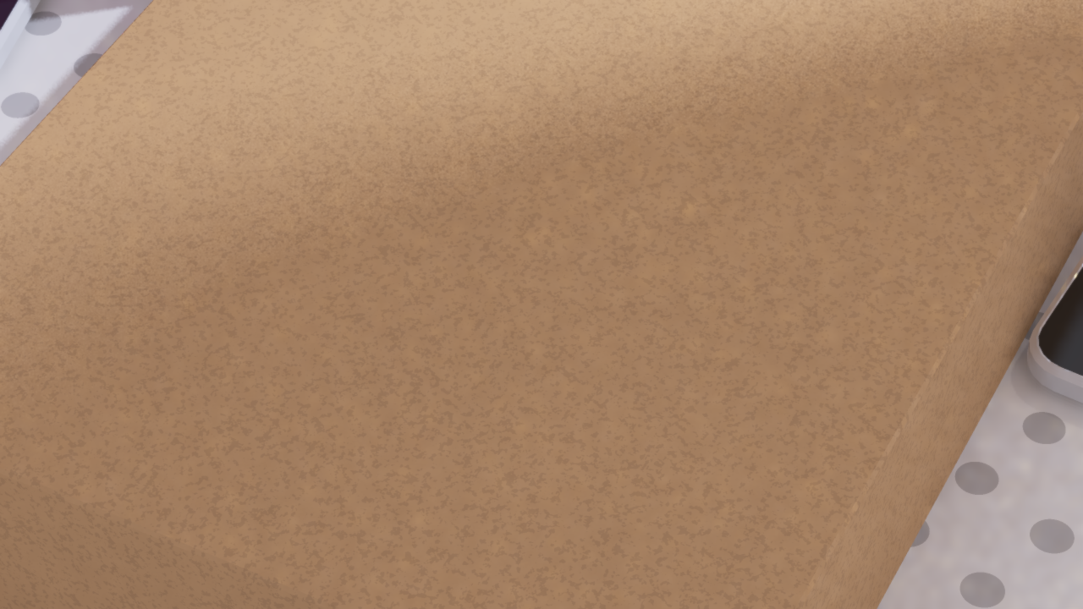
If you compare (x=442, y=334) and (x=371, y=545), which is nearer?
(x=371, y=545)

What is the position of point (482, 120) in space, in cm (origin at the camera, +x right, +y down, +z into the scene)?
(-1.3, -4.2, 66.5)

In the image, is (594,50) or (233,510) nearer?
(233,510)

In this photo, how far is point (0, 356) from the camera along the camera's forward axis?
2.022ft

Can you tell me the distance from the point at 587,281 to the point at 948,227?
81 millimetres

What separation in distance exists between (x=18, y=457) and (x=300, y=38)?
0.454 ft

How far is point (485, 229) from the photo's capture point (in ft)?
2.103

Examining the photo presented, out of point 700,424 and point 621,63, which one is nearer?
point 700,424

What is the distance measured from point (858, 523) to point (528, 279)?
92 mm

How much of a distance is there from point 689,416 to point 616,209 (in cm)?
6.3

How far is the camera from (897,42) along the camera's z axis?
68.2cm

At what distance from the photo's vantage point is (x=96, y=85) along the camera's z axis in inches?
26.56

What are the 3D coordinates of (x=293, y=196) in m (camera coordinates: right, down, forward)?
(-0.055, -0.024, 0.649)

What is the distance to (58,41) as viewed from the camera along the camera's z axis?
774 mm

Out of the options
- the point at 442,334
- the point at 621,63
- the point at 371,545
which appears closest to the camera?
the point at 371,545

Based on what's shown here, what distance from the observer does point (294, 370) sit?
0.613m

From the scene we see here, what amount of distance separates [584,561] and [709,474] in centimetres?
3.4

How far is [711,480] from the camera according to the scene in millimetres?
591

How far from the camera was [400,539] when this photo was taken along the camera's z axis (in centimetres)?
58.1

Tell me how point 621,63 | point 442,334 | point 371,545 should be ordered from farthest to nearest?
point 621,63
point 442,334
point 371,545

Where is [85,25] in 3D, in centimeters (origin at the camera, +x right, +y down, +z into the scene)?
(-12.1, -7.4, 77.8)

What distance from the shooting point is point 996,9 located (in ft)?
2.265

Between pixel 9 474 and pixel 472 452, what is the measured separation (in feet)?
0.309
